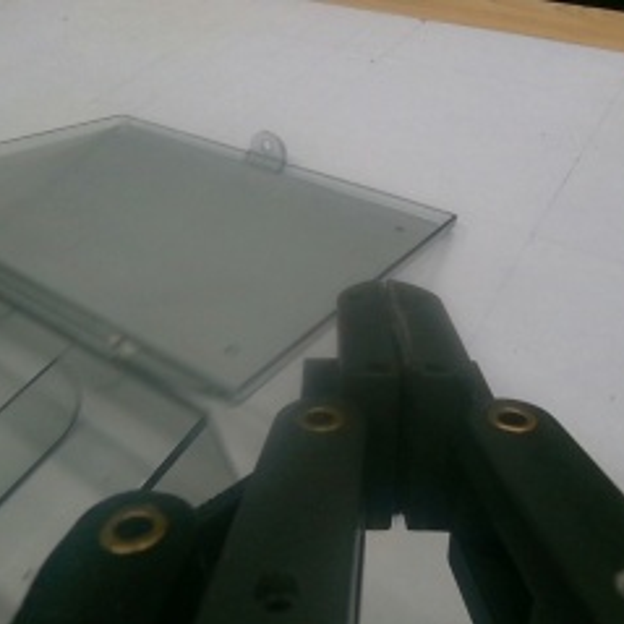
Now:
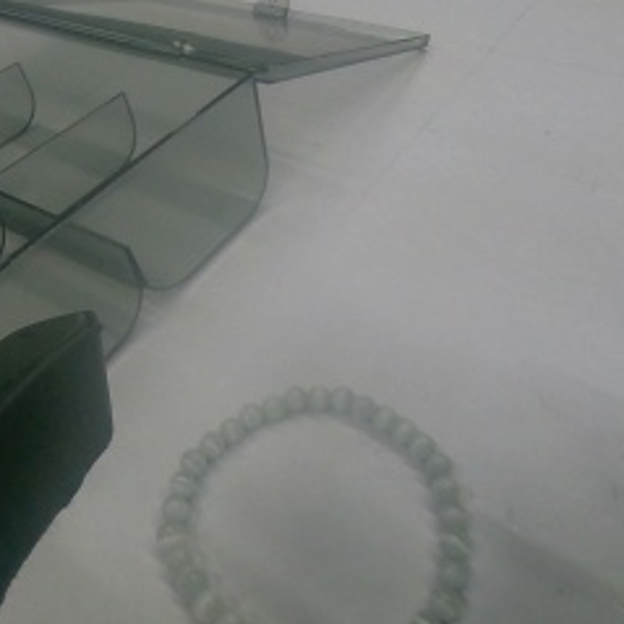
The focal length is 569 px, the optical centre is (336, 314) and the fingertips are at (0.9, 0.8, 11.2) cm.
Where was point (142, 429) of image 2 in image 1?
out of view
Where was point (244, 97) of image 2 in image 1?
[202, 450]
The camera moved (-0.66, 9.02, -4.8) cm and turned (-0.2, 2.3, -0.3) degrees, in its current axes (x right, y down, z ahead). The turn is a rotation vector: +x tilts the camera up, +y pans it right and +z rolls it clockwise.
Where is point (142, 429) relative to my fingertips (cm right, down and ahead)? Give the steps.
Match in image 1: out of view, so can't triangulate
Estimated depth ≈ 14.0 cm
Right of the camera = (x - centre x) · depth / focal length = (142 - 336) · 14.0 / 569 = -4.8 cm
Down from the camera = (y - centre y) · depth / focal length = (429 - 314) · 14.0 / 569 = 2.8 cm
From the fingertips = (right, down, depth) - fingertips = (-4.8, 2.8, 14.0) - (0.9, 0.8, 11.2) = (-5.7, 2.0, 2.8) cm
Is that point where the fingertips would close? no
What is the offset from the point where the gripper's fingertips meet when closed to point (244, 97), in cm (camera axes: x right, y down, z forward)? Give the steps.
Match in image 1: (202, 450)
Lens distortion: small
With the camera's turn undone = (202, 450) rotated by (0.2, -2.3, 0.3) degrees = (177, 449)
Disparity in y = 449 - 97 = 352 px
Pixels from centre = 449 - 314 = 135 px
Depth = (focal length · move down - pixels from centre · move ahead) / disparity = (569 · 9.02 - 135 · (-4.8)) / 352 = (5132.38 - (-648)) / 352 = 5780.38 / 352 = 16.4 cm
Right of the camera = (x - centre x) · depth / focal length = (244 - 336) · 16.4 / 569 = -2.7 cm
Down from the camera = (y - centre y) · depth / focal length = (97 - 314) · 16.4 / 569 = -6.3 cm
From the fingertips = (right, down, depth) - fingertips = (-2.7, -6.3, 16.4) - (0.9, 0.8, 11.2) = (-3.6, -7.1, 5.2) cm
Is that point where the fingertips would close? no
